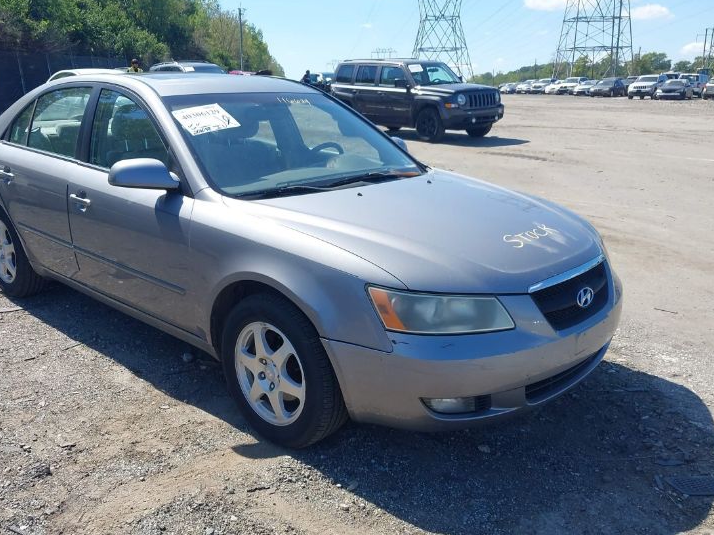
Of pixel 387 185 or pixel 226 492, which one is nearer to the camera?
pixel 226 492

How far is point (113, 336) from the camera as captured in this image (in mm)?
4615

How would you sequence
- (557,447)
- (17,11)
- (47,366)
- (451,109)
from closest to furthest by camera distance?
(557,447) → (47,366) → (451,109) → (17,11)

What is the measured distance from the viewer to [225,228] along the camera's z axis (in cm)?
328

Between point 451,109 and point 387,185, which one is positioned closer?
point 387,185

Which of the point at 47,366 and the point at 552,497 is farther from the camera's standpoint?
the point at 47,366

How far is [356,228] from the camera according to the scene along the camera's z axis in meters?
3.07

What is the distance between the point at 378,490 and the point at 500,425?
71cm

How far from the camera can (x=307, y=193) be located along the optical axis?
11.6 ft

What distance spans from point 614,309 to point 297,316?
1.60m

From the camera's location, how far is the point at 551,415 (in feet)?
11.8

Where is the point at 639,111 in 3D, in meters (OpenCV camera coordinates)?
(12.91, -7.13, 30.92)

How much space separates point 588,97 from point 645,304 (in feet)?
185

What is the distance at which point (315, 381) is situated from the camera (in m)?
2.96

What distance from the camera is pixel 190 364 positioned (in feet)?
13.9

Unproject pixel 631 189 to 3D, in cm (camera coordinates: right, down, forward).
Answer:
(412, -117, 1014)

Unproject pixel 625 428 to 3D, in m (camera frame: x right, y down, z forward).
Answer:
(1.40, 0.84, 3.50)

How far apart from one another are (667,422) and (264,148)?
8.76ft

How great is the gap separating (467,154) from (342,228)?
11.8 metres

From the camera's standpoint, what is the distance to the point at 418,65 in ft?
56.8

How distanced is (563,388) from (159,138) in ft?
8.29

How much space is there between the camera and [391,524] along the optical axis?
2.77 meters

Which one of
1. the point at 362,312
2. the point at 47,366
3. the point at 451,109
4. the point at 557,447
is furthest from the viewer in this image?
the point at 451,109
